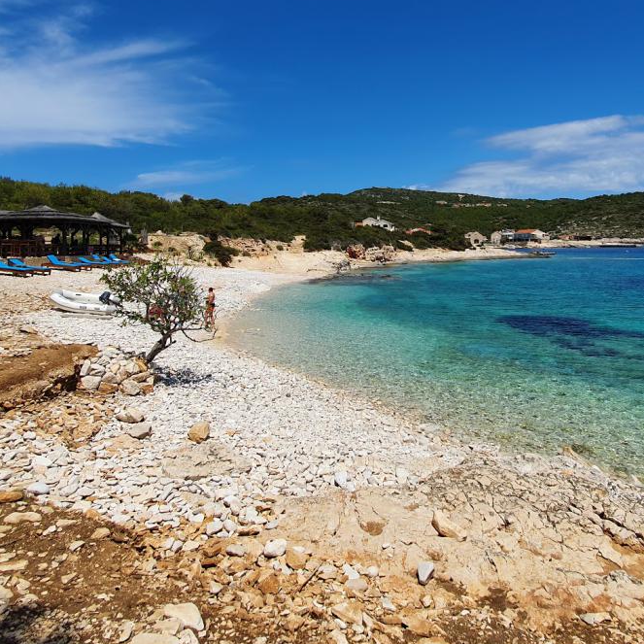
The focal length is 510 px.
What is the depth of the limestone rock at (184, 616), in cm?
438.3
